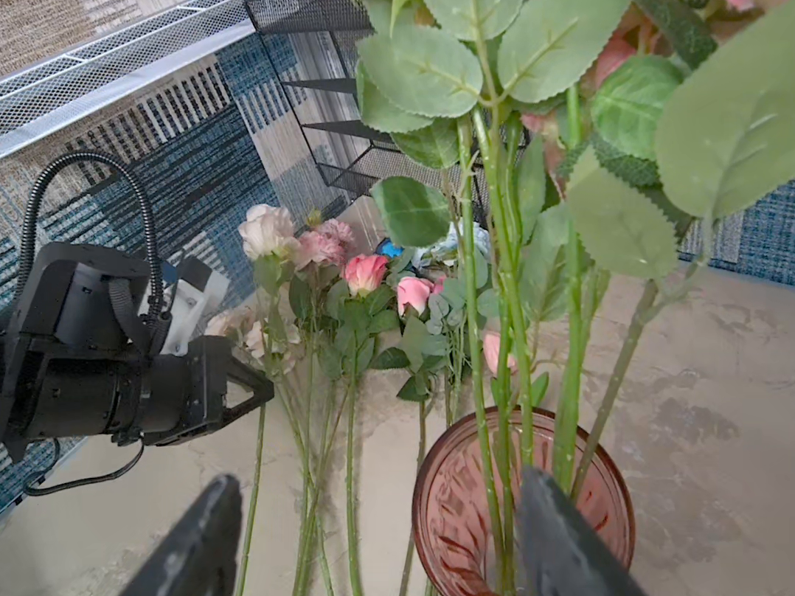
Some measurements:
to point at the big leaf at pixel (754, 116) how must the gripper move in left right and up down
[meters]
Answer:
Lining up the fingers on the big leaf at pixel (754, 116) means moving them 0.109 meters to the right and 0.049 meters up.
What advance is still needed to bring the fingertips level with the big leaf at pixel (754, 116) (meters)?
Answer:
The fingertips would draw even with the big leaf at pixel (754, 116) after a forward move of 0.082 meters.
